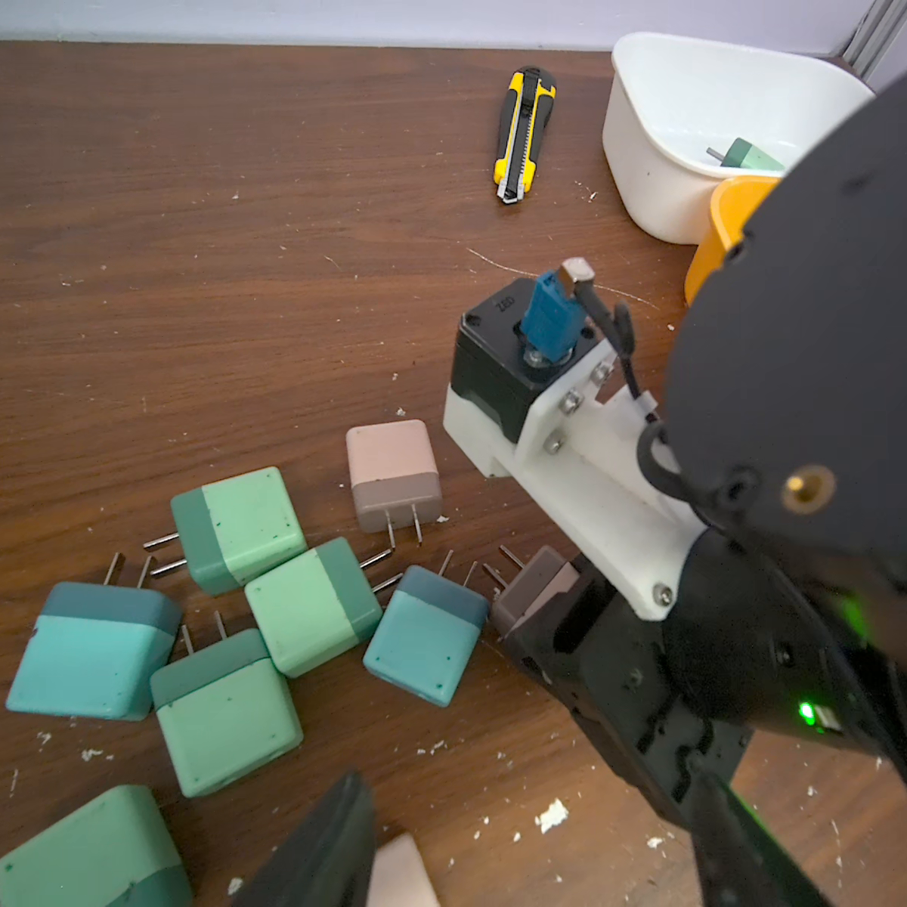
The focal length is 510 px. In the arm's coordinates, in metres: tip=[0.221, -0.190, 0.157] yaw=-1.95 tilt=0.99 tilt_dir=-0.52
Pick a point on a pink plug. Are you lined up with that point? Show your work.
Pink plug: pixel (403, 871)
Where the gripper would land, going straight down: (452, 791)
Error right in the image ≈ -0.018 m
Error up in the image ≈ -0.023 m
Image right, in the arm's axes = (cos(yaw), sin(yaw)) = (cos(-1.95), sin(-1.95)) = (-0.370, -0.929)
Image up, in the arm's axes = (-sin(yaw), cos(yaw)) = (0.929, -0.370)
Move = error right × image right + error up × image up = -0.018 × (-0.370, -0.929) + (-0.023) × (0.929, -0.370) = (-0.015, 0.025) m
New position = tip + move = (0.221, -0.190) + (-0.015, 0.025) = (0.206, -0.165) m
Distance to move = √((-0.015)² + 0.025²) = 0.029 m
Lined up (within 0.02 m)? 0.029 ≥ 0.02, so no
